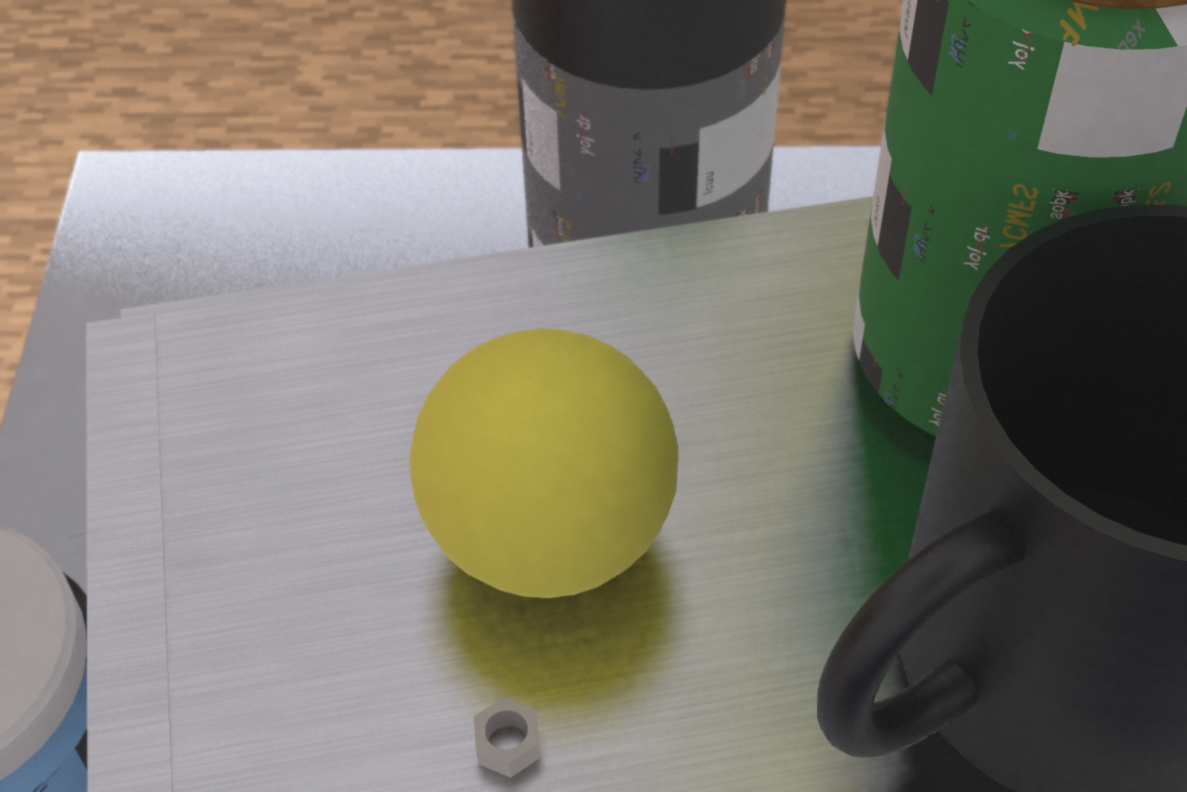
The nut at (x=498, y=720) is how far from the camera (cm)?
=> 34.8
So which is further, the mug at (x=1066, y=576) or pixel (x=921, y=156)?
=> pixel (x=921, y=156)
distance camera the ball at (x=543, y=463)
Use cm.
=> 32.9
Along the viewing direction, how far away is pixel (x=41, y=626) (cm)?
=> 42.0
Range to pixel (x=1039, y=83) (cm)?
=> 30.4
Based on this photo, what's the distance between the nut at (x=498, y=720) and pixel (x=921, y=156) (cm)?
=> 14.3
